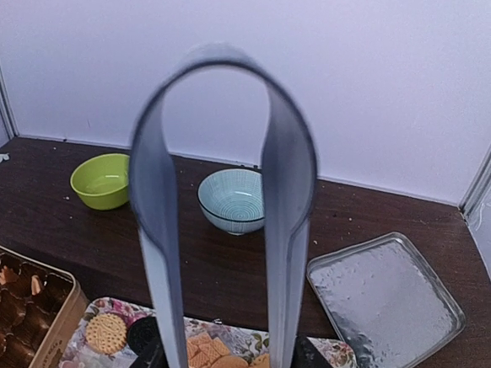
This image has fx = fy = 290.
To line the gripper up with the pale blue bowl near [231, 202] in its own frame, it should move 6 mm to the right and 90 mm down.
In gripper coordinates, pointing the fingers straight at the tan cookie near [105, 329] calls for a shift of 130 mm to the left and 150 mm down.
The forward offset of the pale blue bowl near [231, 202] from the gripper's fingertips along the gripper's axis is 323 mm.
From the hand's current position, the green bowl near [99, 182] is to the left.
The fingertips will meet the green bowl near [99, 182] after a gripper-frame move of 217 mm to the left, 74 mm down and 367 mm forward.
